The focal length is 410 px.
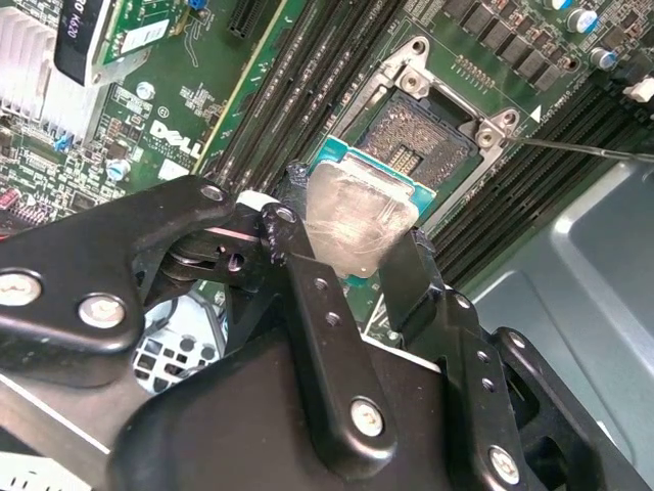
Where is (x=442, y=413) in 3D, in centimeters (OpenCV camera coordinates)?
(2.3, 3.4, 8.0)

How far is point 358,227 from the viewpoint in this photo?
148 millimetres

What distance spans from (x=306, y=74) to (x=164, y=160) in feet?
0.278

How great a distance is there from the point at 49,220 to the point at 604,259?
292 millimetres

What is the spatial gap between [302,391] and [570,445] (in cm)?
6.5

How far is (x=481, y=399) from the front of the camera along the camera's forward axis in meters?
0.079

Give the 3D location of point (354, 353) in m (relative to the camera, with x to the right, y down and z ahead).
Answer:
(0.005, 0.020, 0.073)

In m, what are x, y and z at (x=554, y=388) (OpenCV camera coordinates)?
(0.057, 0.036, 0.099)

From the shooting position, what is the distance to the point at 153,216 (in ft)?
0.282

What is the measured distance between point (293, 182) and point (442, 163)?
100mm

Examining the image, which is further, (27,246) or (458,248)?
(458,248)

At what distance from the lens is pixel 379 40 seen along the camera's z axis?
16.8 centimetres

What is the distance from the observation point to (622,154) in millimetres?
198

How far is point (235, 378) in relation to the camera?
6.4cm

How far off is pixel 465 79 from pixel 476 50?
0.040 ft

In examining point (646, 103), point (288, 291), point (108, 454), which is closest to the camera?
point (108, 454)

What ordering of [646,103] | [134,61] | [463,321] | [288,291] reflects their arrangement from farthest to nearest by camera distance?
1. [646,103]
2. [134,61]
3. [463,321]
4. [288,291]

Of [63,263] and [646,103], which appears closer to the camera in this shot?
[63,263]

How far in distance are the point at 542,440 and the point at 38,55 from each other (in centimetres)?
22.6

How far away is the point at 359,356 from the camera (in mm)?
73

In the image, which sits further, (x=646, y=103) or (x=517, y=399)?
(x=646, y=103)

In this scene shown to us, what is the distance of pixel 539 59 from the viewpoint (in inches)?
6.64

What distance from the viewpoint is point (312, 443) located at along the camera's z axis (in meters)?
0.061
